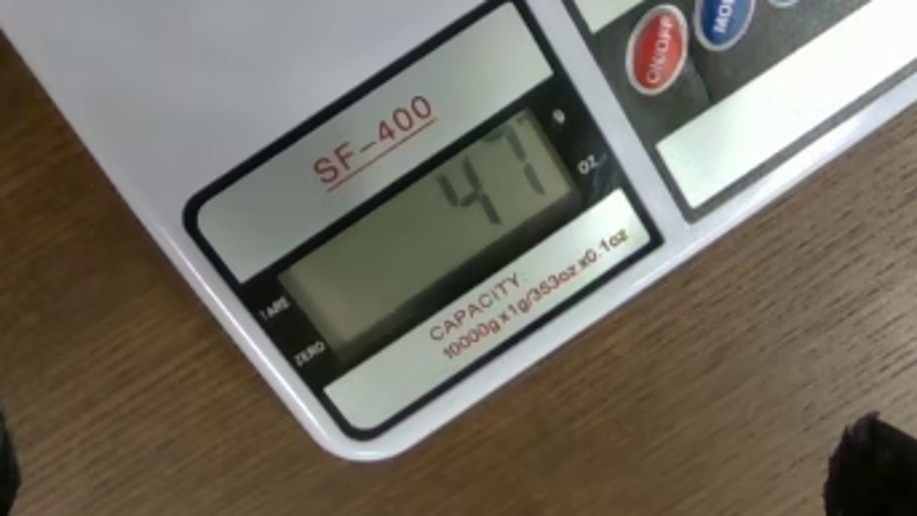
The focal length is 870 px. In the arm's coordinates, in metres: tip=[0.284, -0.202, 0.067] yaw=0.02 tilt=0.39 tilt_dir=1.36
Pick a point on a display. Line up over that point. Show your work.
Display: pixel (493, 191)
Spot straight below the gripper: (400, 318)
Offset right in the image ≈ 0.015 m
Offset up in the image ≈ 0.023 m
Image right, in the arm's axes = (cos(yaw), sin(yaw)) = (cos(0.02), sin(0.02)) = (1.000, 0.020)
Image up, in the arm's axes = (-sin(yaw), cos(yaw)) = (-0.020, 1.000)
Move = offset right * image right + offset up * image up = 0.015 * (1.000, 0.020) + 0.023 * (-0.020, 1.000) = (0.015, 0.023) m
Target = tip + move = (0.284, -0.202) + (0.015, 0.023) = (0.299, -0.179) m
Length of the move = sqrt(0.015^2 + 0.023^2) = 0.027 m
Lined up already (within 0.02 m)? 0.027 >= 0.02, so no
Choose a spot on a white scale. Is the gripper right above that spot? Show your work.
White scale: pixel (455, 6)
Spot straight below the gripper: (400, 318)
Offset right in the image ≈ 0.008 m
Offset up in the image ≈ 0.054 m
Image right, in the arm's axes = (cos(yaw), sin(yaw)) = (cos(0.02), sin(0.02)) = (1.000, 0.020)
Image up, in the arm's axes = (-sin(yaw), cos(yaw)) = (-0.020, 1.000)
Move = offset right * image right + offset up * image up = 0.008 * (1.000, 0.020) + 0.054 * (-0.020, 1.000) = (0.007, 0.054) m
Target = tip + move = (0.284, -0.202) + (0.007, 0.054) = (0.291, -0.148) m
Length of the move = sqrt(0.007^2 + 0.054^2) = 0.054 m
Lined up (within 0.02 m)? 0.054 >= 0.02, so no
